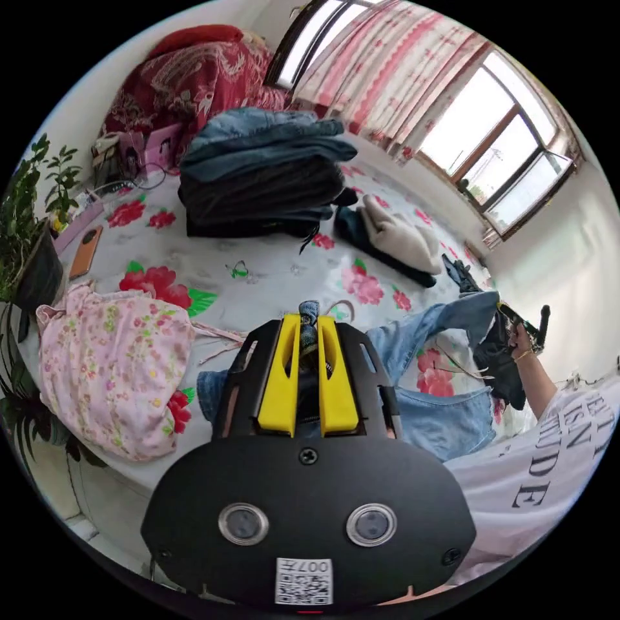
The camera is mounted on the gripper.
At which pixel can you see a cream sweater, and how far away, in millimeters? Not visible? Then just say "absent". column 399, row 238, 504 mm
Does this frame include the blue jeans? yes
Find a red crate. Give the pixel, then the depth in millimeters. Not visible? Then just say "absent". absent
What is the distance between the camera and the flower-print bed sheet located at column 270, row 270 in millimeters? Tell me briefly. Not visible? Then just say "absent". 398 mm from the camera.
